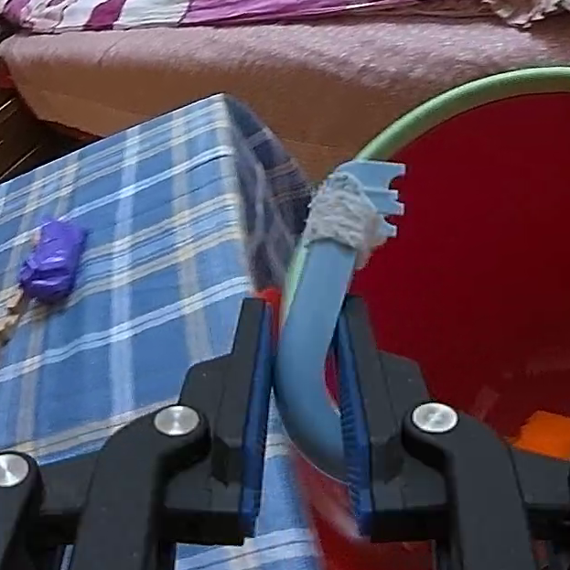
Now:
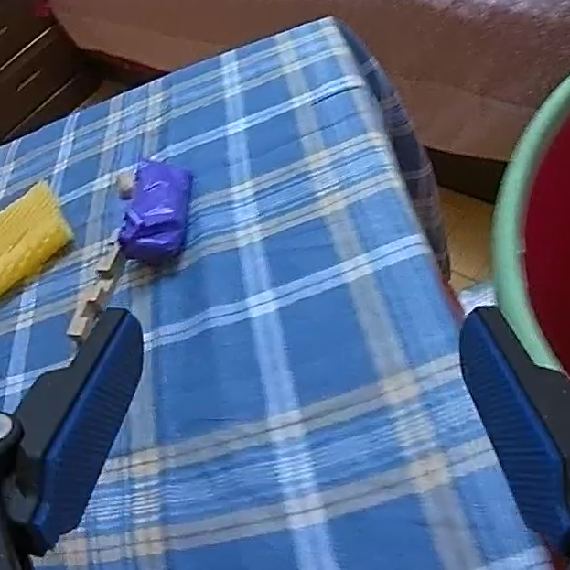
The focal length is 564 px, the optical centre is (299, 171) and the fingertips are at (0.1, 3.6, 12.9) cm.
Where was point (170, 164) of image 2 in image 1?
[72, 223]
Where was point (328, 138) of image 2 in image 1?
[194, 200]
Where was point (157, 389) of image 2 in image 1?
[38, 398]
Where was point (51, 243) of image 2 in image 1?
out of view
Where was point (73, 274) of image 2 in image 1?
out of view
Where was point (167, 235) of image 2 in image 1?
[57, 278]
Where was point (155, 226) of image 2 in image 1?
[48, 271]
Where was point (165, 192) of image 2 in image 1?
[60, 245]
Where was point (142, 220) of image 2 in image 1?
[37, 265]
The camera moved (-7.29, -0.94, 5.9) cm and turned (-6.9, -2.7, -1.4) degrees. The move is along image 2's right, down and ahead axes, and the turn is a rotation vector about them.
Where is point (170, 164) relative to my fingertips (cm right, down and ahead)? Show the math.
Match in image 1: (72, 223)
Lens distortion: too large to triangulate
Depth by eye ≈ 37.3 cm
Right of the camera ≈ -8.7 cm
Down from the camera ≈ -0.5 cm
Offset = (right, down, depth) − fingertips = (-8.7, -0.5, 37.3) − (0.1, 3.6, 12.9) = (-8.8, -4.1, 24.4) cm
Between the fingers? no
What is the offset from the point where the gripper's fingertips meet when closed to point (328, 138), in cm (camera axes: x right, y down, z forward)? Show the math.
Match in image 1: (194, 200)
Lens distortion: small
Without the rotation = (194, 200) rotated by (6.9, 2.7, 1.4) degrees = (221, 130)
Disparity in x = 221 − 328 = -107 px
Pixels from centre = 221 − 299 = -78 px
Depth = (focal length × move right − pixels from centre × move ahead) ÷ disparity = (564 × (-7.29) − (-78) × 5.9) ÷ (-107) = (-4111.56 − (-460.2)) ÷ (-107) = -3651.36 ÷ (-107) = 34.1 cm
Right of the camera = (x − centre x) × depth ÷ focal length = (328 − 299) × 34.1 ÷ 564 = 1.8 cm
Down from the camera = (y − centre y) × depth ÷ focal length = (138 − 171) × 34.1 ÷ 564 = -2.0 cm
Offset = (right, down, depth) − fingertips = (1.8, -2.0, 34.1) − (0.1, 3.6, 12.9) = (1.7, -5.6, 21.2) cm
Between the fingers? no
